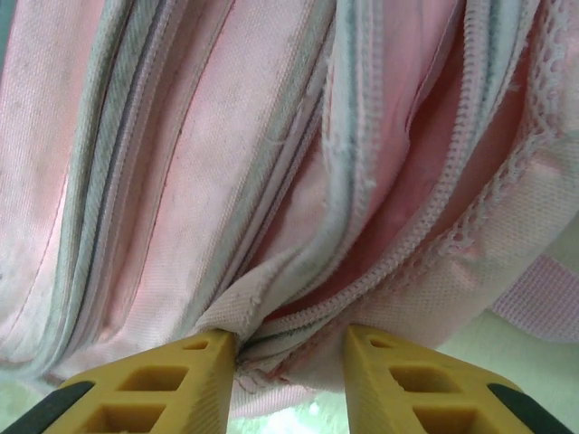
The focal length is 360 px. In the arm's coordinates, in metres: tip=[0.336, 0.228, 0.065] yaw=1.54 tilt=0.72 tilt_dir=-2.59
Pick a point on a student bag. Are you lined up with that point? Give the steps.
Student bag: at (227, 163)
Where the gripper would land, going straight down: (290, 343)
Gap right in the picture ≈ -0.010 m
Gap up in the picture ≈ 0.046 m
Picture right, in the arm's axes = (cos(yaw), sin(yaw)) = (cos(1.54), sin(1.54)) = (0.031, 1.000)
Picture up, in the arm's axes = (-sin(yaw), cos(yaw)) = (-1.000, 0.031)
Move = gap right × picture right + gap up × picture up = -0.010 × (0.031, 1.000) + 0.046 × (-1.000, 0.031) = (-0.046, -0.009) m
New position = tip + move = (0.336, 0.228) + (-0.046, -0.009) = (0.290, 0.219) m
Distance to move = √((-0.046)² + (-0.009)²) = 0.047 m
Lined up (within 0.02 m)? 0.047 ≥ 0.02, so no
